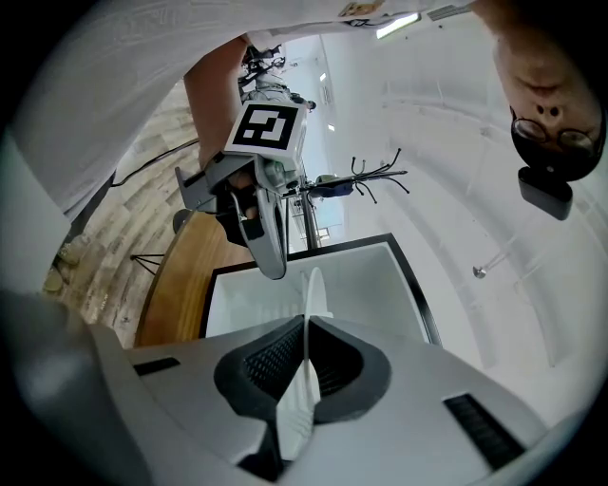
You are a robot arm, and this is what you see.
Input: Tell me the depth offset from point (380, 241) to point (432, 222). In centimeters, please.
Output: by 272.8 cm
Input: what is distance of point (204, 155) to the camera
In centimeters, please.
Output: About 12.1 cm.
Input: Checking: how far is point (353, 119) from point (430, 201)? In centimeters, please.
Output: Somewhere around 358.7 cm.
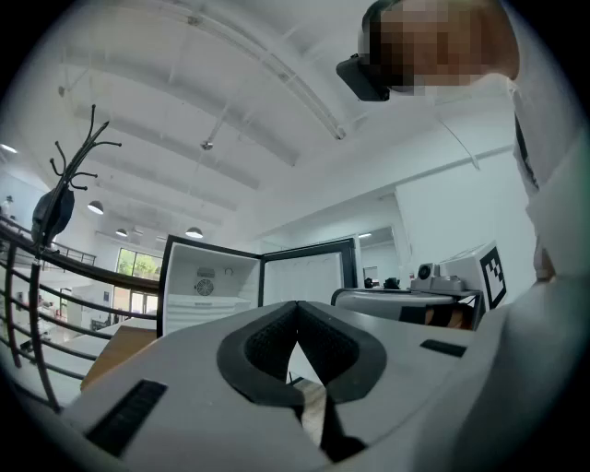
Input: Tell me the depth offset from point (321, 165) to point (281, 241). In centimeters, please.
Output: by 137.6 cm
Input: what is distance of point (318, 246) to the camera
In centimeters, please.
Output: About 61.0 cm.
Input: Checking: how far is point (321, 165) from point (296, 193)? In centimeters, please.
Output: Somewhere around 97.1 cm.
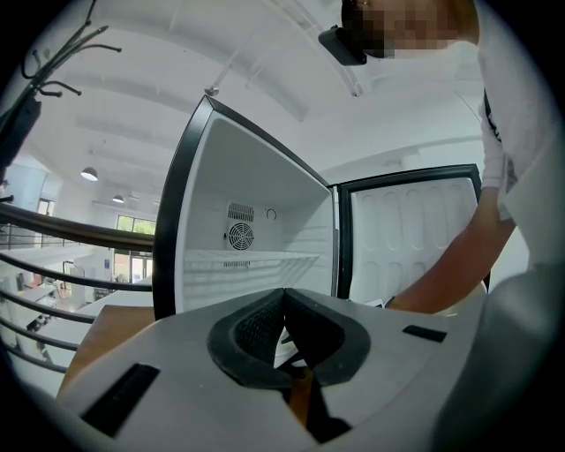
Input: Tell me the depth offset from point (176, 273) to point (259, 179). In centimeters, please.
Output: by 24.3 cm
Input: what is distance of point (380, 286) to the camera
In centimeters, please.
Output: About 32.9 cm.
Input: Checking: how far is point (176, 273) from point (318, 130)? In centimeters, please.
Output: Somewhere around 376.9 cm.
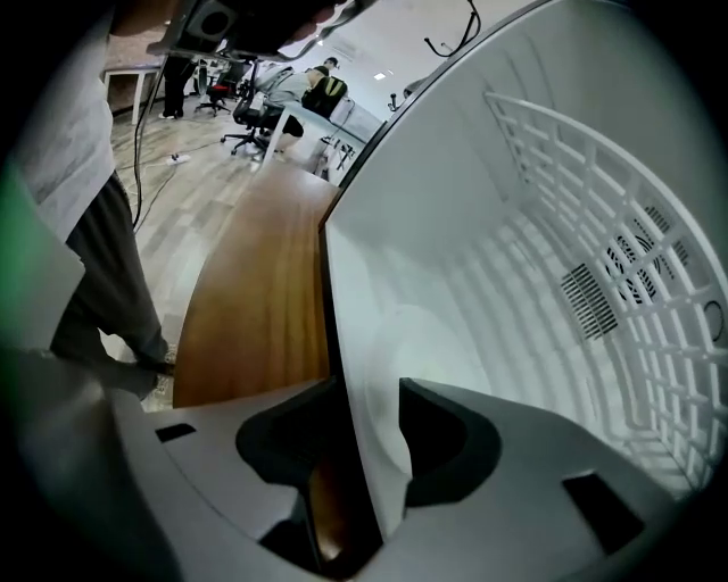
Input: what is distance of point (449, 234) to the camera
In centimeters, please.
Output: About 22.7 cm.
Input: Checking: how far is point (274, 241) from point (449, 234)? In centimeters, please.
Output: Somewhere around 23.9 cm.
